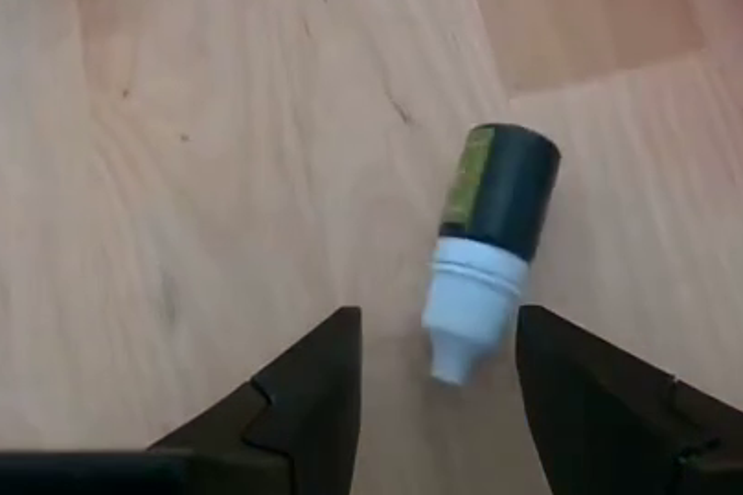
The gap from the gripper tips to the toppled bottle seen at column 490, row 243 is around 0.7in.
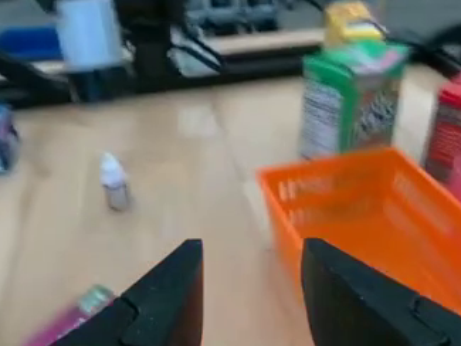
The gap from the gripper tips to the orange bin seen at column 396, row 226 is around 10.7in.
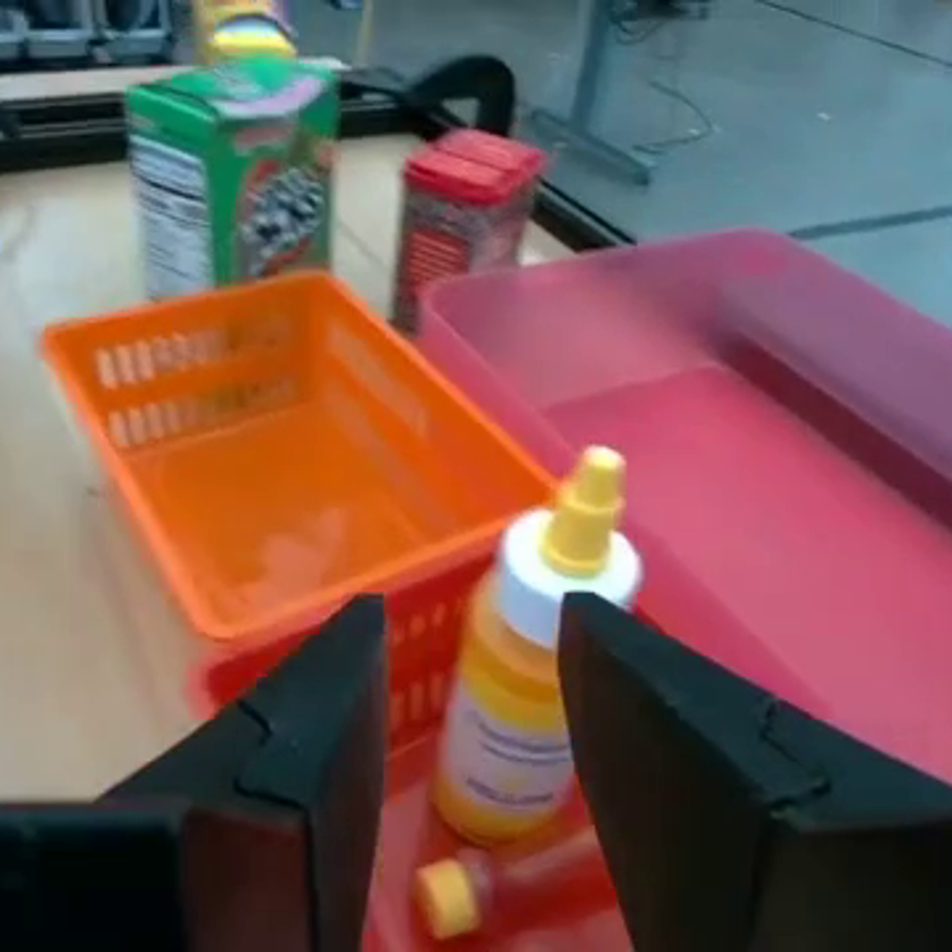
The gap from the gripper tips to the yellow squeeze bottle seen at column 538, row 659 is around 2.6in.
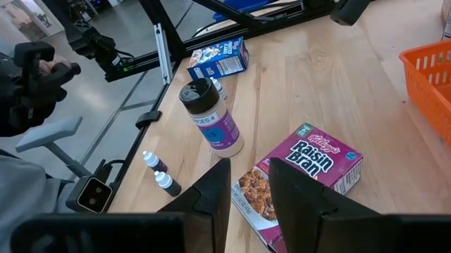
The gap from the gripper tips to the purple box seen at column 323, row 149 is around 5.8in.
